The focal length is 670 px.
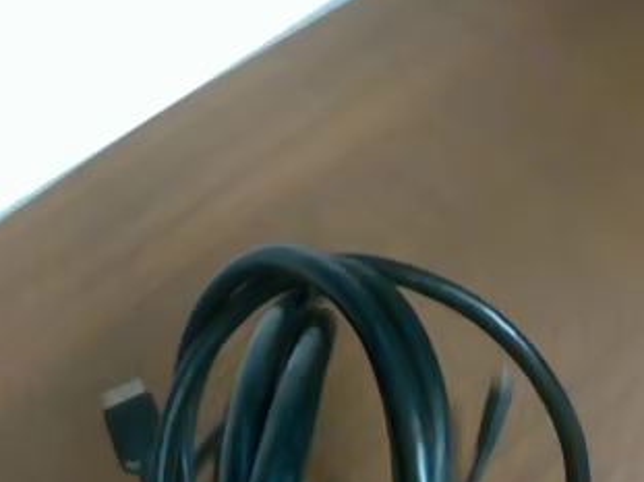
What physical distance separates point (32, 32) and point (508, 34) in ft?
1.21

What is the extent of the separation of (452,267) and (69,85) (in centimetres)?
30.8

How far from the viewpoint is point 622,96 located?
1.698 ft

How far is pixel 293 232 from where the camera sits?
472 millimetres

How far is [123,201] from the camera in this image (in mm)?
508

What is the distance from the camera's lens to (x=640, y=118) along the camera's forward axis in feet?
1.64

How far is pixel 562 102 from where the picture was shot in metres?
0.52

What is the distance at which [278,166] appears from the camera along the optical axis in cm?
51.3

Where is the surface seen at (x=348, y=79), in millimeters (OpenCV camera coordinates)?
(20, -131, 562)

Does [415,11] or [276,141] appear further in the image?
[415,11]

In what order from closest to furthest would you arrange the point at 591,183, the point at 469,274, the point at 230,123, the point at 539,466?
1. the point at 539,466
2. the point at 469,274
3. the point at 591,183
4. the point at 230,123

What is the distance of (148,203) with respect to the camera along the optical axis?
50.4 cm

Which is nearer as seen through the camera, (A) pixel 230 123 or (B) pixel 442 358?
(B) pixel 442 358

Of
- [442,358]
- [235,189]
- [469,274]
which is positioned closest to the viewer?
[442,358]

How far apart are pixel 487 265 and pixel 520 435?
114 millimetres

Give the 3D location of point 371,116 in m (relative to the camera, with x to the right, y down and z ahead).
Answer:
(0.037, -0.095, 0.532)

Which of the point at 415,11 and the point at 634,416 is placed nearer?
the point at 634,416

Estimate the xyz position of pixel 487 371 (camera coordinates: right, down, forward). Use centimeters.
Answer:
(9.5, 7.6, 39.4)

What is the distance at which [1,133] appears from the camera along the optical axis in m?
0.48

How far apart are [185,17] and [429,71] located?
199mm

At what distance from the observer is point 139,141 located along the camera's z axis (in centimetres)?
54.6

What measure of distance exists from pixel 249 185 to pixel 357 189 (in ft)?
0.26

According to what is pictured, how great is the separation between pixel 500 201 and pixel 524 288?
2.78 inches
